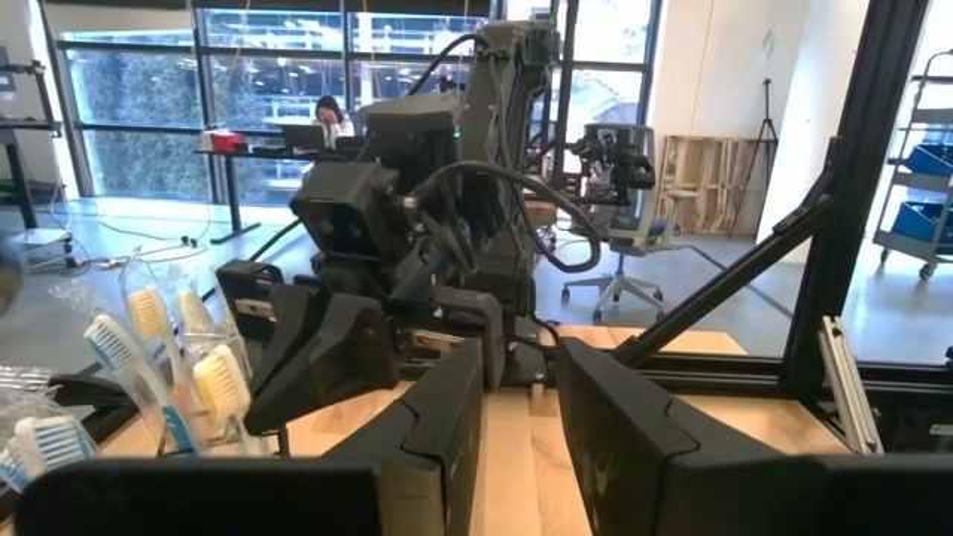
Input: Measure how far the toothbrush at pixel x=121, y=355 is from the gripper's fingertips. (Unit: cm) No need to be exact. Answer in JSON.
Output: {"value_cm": 26}
